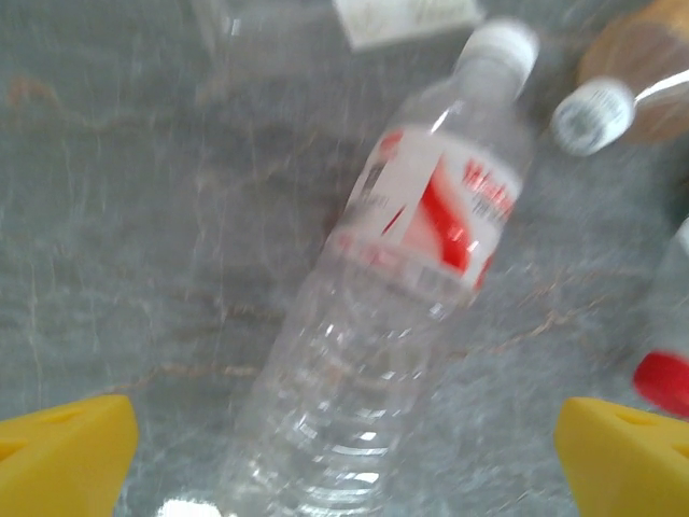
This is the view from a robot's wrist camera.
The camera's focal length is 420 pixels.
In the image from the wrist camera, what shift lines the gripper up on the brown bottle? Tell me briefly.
The offset is 138 mm right and 56 mm up.
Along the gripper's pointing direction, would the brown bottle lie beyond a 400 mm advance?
no
